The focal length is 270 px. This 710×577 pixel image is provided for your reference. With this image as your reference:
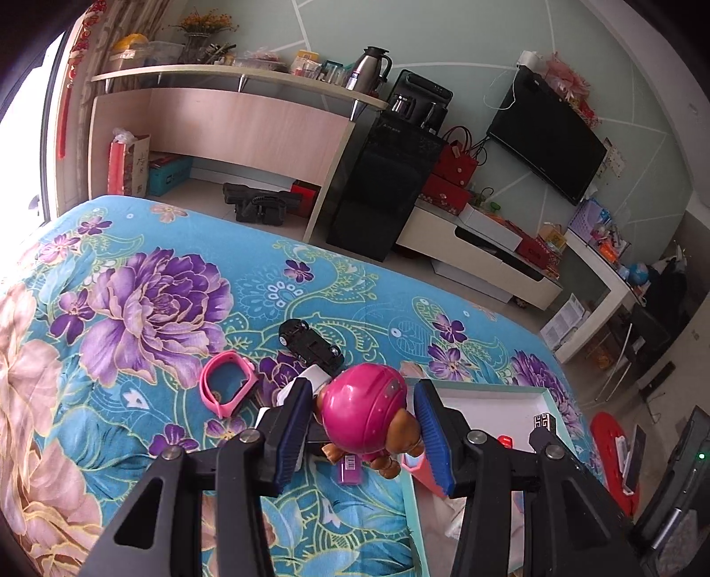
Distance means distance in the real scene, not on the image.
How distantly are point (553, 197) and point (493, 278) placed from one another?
0.864 metres

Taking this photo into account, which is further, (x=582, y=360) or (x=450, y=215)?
(x=582, y=360)

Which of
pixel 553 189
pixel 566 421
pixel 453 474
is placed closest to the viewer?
pixel 453 474

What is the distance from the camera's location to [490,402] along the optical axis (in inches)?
13.01

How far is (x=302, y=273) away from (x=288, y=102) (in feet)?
3.814

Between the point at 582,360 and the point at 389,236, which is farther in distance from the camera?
the point at 582,360

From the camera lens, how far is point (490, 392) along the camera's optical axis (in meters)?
0.324

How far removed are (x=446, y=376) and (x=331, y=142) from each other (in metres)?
1.243

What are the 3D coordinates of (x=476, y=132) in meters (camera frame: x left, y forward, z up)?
(-0.669, 1.216, 1.039)

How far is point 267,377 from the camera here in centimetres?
24.8

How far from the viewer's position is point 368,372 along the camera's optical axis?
0.100 meters

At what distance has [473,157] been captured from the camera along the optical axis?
1.311 m

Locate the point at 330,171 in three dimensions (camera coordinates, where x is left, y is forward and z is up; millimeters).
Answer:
(103, 856, 495)

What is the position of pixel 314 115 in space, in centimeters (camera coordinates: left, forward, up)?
(21.8, 104.0, 94.3)

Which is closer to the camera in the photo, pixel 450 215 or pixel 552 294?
pixel 450 215

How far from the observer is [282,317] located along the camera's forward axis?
304 millimetres

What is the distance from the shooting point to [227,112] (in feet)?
3.186

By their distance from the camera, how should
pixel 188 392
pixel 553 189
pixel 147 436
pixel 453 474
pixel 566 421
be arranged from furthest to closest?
1. pixel 553 189
2. pixel 566 421
3. pixel 188 392
4. pixel 147 436
5. pixel 453 474

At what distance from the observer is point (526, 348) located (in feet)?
1.541

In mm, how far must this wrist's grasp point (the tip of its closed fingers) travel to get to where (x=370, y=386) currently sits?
36

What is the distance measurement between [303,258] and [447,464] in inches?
14.37

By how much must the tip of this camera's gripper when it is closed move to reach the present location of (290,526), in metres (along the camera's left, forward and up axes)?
(0.052, 0.024, -0.126)

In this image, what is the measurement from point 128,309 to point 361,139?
1391mm

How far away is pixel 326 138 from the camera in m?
1.126

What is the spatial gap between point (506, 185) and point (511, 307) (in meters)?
0.857

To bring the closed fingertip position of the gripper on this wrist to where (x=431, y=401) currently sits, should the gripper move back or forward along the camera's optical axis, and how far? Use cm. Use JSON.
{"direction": "back", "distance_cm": 3.8}

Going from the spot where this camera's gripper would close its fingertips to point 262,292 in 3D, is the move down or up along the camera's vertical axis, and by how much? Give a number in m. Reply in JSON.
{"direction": "up", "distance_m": 0.060}
